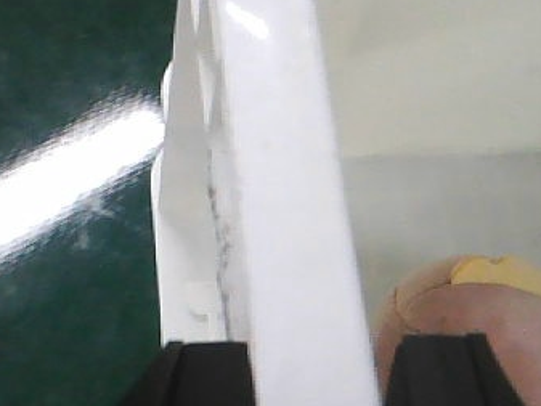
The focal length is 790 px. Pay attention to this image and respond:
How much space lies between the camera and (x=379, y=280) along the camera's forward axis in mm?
346

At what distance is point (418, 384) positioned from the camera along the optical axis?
91mm

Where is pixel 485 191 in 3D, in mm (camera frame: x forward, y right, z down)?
(364, 100, -5)

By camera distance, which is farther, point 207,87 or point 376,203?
point 376,203

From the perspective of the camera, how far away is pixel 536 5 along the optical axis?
10.15 inches

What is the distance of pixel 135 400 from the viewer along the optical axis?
9.2 cm

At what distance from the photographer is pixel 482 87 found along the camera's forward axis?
0.311 meters

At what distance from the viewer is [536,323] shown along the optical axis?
25.9 centimetres

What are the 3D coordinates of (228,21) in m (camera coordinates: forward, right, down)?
(0.112, -0.006, -0.026)

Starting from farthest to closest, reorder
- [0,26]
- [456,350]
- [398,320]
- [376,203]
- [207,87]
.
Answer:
1. [0,26]
2. [376,203]
3. [398,320]
4. [207,87]
5. [456,350]

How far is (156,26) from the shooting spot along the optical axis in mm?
453

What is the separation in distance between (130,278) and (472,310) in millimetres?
180

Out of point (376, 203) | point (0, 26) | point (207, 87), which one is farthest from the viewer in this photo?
point (0, 26)

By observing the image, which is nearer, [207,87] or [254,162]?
[254,162]

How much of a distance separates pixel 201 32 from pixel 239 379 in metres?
0.085

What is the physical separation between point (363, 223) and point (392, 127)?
0.152ft

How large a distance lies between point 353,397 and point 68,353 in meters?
0.301

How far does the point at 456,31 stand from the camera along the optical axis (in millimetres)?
269

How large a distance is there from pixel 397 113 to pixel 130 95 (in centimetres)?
16.6

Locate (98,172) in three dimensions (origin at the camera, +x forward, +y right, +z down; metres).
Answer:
(0.409, -0.086, -0.015)

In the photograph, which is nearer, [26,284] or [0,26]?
[26,284]

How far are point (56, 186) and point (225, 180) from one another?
0.989ft

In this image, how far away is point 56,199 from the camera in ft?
1.323
